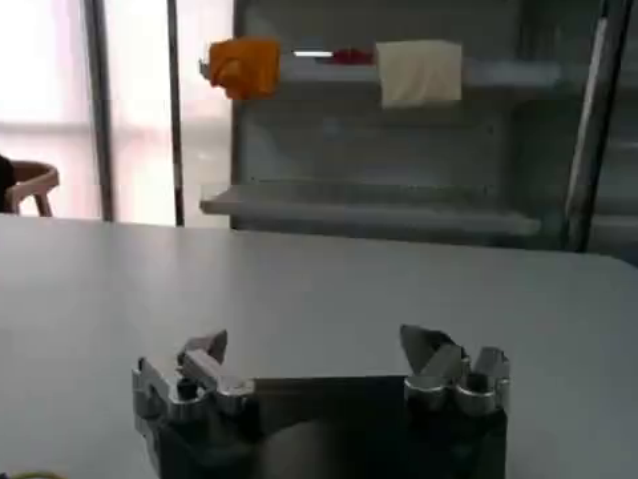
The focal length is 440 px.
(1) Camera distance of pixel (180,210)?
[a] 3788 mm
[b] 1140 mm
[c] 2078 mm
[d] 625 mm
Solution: b
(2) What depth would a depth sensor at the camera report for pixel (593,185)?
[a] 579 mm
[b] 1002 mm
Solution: b
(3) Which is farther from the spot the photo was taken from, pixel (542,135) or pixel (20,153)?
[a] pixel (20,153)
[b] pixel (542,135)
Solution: a
